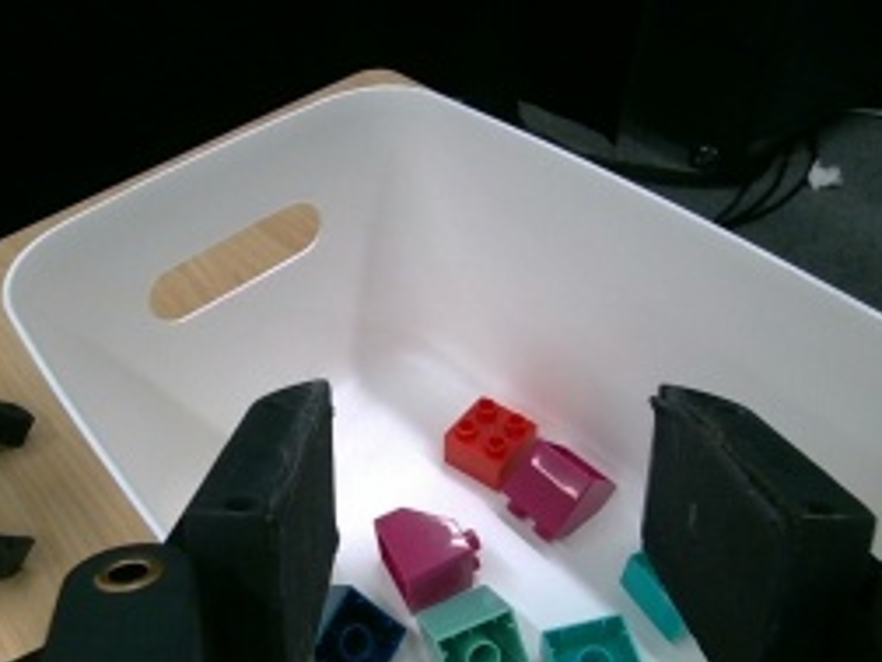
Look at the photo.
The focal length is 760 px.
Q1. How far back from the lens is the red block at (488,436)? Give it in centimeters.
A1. 34.7

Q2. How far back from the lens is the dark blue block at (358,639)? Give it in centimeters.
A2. 29.8

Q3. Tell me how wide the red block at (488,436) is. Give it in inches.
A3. 1.3

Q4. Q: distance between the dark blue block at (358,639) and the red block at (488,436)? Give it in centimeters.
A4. 10.8

